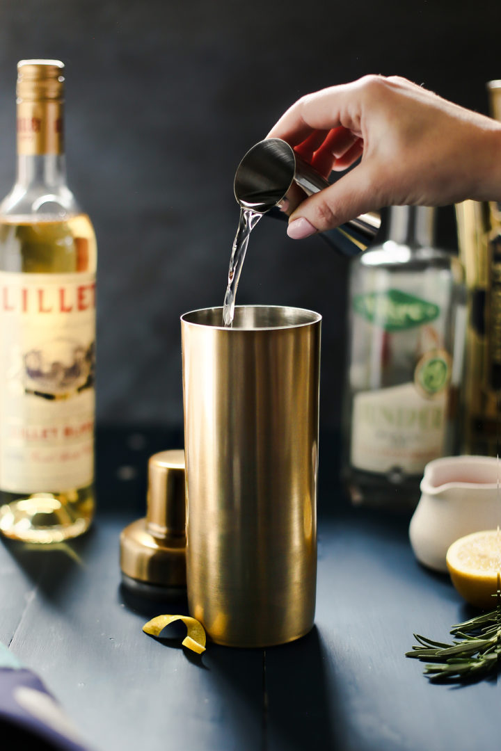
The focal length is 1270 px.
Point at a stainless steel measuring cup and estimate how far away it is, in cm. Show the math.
Location: (289, 188)
Edges: (243, 159), (370, 242)
Apparent size = sqrt((370 - 243)**2 + (242 - 159)**2) = 152 px
Real size ~ 8.6 cm
Depth = focal length * real size / apparent size = 1270 * 8.6 / 152 = 71.9 cm
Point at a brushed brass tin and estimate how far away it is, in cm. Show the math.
Location: (250, 471)
Edges: (250, 309), (253, 645)
Apparent size = sqrt((253 - 250)**2 + (645 - 309)**2) = 336 px
Real size ~ 18.0 cm
Depth = focal length * real size / apparent size = 1270 * 18.0 / 336 = 68.0 cm
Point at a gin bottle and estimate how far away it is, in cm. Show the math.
Location: (402, 359)
Edges: (388, 506), (417, 206)
Apparent size = sqrt((417 - 388)**2 + (506 - 206)**2) = 301 px
Real size ~ 21.9 cm
Depth = focal length * real size / apparent size = 1270 * 21.9 / 301 = 92.4 cm
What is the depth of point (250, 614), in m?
0.69
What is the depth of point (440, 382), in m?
0.92
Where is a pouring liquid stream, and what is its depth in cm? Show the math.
Location: (237, 261)
Edges: (225, 325), (249, 209)
Apparent size = sqrt((249 - 225)**2 + (325 - 209)**2) = 118 px
Real size ~ 6.8 cm
Depth = focal length * real size / apparent size = 1270 * 6.8 / 118 = 73.2 cm
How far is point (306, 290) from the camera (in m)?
1.06
